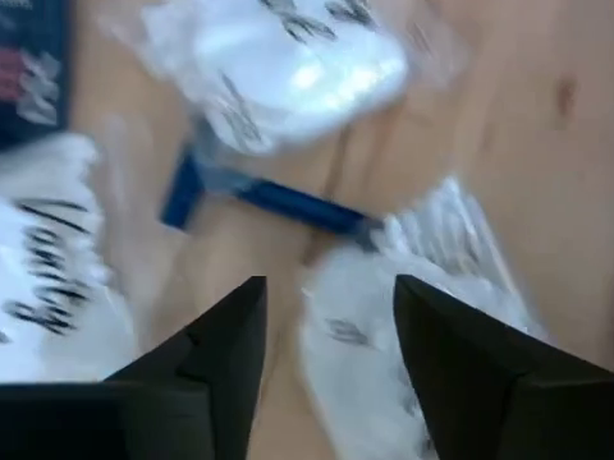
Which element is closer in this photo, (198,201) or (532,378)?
(532,378)

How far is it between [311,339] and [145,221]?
7.3cm

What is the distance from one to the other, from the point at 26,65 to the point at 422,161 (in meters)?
0.149

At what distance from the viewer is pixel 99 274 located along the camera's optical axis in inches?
5.23

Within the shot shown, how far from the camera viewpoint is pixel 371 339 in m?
0.131

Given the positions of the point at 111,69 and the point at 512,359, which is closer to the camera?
the point at 512,359

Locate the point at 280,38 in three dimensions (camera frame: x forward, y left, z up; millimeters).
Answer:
(131, 8, 60)

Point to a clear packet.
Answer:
[360, 300]

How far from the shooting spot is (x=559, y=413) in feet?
0.168

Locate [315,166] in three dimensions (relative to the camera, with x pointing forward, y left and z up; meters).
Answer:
(0.160, -0.003, 0.024)

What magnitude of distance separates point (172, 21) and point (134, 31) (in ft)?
0.076

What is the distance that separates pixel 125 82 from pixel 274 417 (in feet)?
0.444

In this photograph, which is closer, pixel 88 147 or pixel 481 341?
pixel 481 341

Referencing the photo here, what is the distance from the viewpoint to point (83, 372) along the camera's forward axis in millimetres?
129

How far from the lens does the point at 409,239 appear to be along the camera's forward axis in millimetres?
132

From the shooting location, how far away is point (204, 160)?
140 mm

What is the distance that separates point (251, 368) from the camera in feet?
0.274

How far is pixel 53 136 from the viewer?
0.480ft
